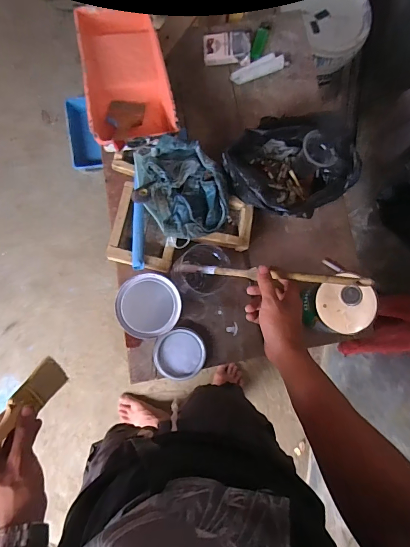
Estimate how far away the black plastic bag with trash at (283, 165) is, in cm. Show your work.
Opposite edges: (222, 165), (360, 165)
Real span parallel to the image plane ≈ 26.6 cm
Span in the image = 360 - 222 = 138 px
Focal length ≈ 350 px
Distance from the camera = focal length × real span / span in the image = 350 × 26.6 / 138 = 67.5 cm
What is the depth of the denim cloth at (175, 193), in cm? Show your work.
Opposite edges: (178, 136), (178, 238)
Real span parallel to the image plane ≈ 19.5 cm
Span in the image = 238 - 136 = 102 px
Distance from the camera = focal length × real span / span in the image = 350 × 19.5 / 102 = 66.9 cm
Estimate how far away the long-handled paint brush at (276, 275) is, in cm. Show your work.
Opposite edges: (173, 269), (371, 280)
Real span parallel to the image plane ≈ 31.1 cm
Span in the image = √((371 - 173)² + (280 - 269)²) = 198 px
Distance from the camera = focal length × real span / span in the image = 350 × 31.1 / 198 = 55.0 cm
